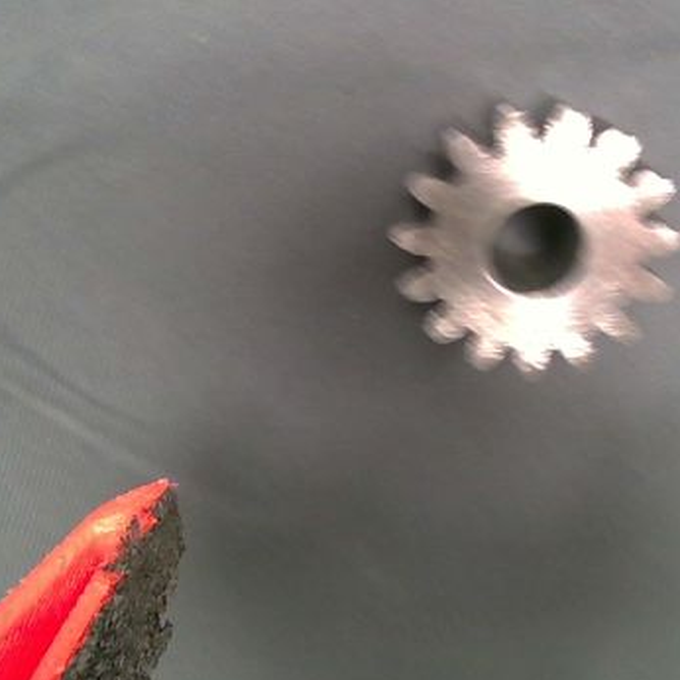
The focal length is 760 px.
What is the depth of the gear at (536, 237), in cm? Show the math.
True size ~ 3.6 cm
Edges: (536, 132), (536, 372)
Apparent size = 372 - 132 = 240 px
Distance from the camera = focal length * true size / apparent size = 760 * 3.6 / 240 = 11.4 cm
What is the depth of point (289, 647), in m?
0.17
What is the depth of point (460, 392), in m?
0.14
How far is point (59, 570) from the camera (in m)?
0.07
